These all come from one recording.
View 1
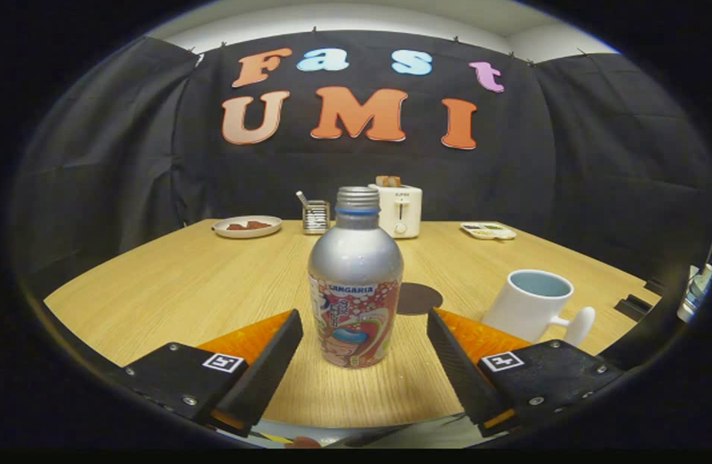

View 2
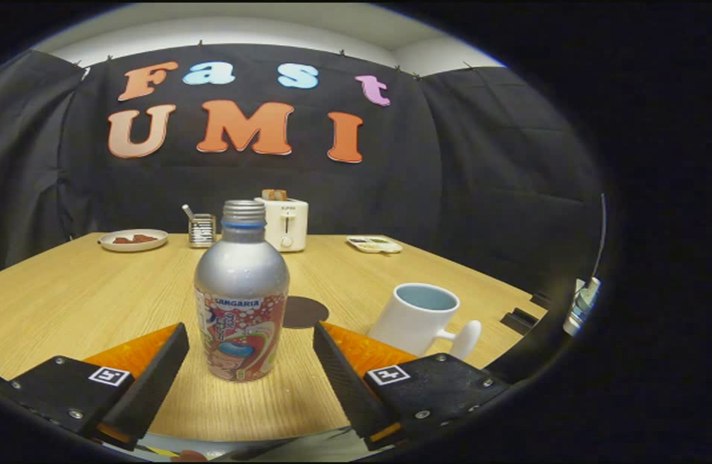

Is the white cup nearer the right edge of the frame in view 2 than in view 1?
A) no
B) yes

A

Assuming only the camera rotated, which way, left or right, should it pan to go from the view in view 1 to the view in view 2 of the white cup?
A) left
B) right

B

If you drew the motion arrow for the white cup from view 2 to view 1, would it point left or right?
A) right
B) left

A

